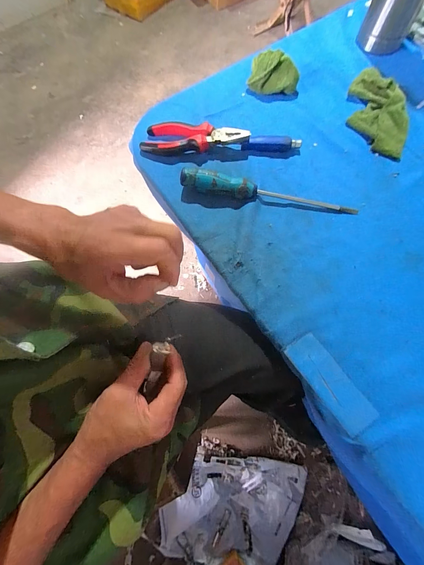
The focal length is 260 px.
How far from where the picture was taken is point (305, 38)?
478 mm

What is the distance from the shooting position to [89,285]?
0.233 metres

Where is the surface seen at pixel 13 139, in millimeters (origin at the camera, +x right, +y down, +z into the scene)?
(-944, -681, 1227)

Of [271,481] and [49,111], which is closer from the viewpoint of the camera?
[271,481]

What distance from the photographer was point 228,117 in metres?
0.430

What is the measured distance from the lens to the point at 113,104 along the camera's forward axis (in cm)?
130.2

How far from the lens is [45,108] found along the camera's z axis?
130.3 cm

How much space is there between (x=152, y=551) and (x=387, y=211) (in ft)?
3.447

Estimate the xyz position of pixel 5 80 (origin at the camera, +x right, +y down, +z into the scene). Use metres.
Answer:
(-1.102, -1.084, 1.379)

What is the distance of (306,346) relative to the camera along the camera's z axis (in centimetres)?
31.0

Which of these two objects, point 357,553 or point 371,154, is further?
point 357,553

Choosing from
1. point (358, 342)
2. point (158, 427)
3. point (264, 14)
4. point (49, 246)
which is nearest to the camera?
point (49, 246)

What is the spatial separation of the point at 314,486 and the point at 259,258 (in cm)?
82.4

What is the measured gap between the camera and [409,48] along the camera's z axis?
0.467 metres

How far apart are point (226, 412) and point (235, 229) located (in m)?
0.720

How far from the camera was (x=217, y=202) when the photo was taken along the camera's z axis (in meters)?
0.373

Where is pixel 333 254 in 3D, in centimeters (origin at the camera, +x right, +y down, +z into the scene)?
(16.4, -3.8, 34.9)

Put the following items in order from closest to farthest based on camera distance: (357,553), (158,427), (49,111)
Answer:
(158,427), (357,553), (49,111)

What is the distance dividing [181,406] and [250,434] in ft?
1.919

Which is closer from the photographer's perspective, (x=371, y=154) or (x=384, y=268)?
(x=384, y=268)

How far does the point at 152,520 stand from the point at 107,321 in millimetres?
690

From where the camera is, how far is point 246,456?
2.631ft

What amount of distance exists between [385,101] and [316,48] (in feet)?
0.594
